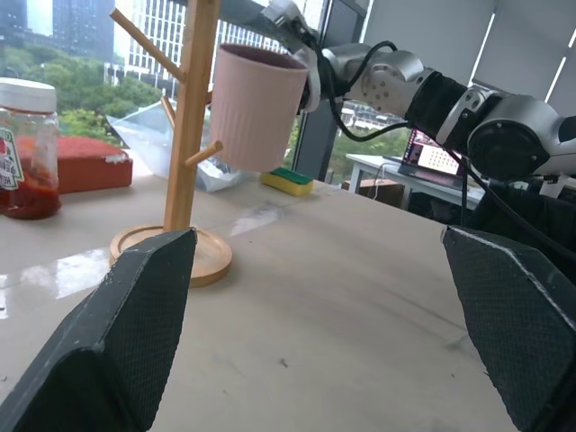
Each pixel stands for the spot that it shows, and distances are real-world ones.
- the spot at pixel (15, 180) to the spot at pixel (437, 352) dist: 448 mm.
- nearest pick (the spot at pixel (181, 314), the spot at pixel (237, 70)): The spot at pixel (181, 314).
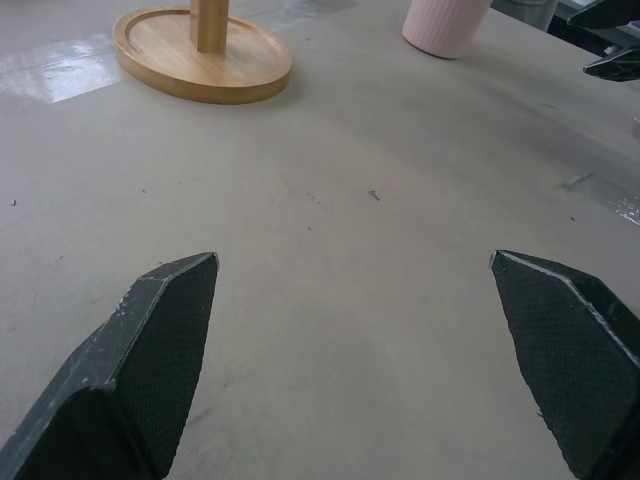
- the spot at pixel (340, 79) to the spot at pixel (72, 150) dist: 203 mm.
- nearest pick (the spot at pixel (340, 79), the spot at pixel (207, 303)): The spot at pixel (207, 303).
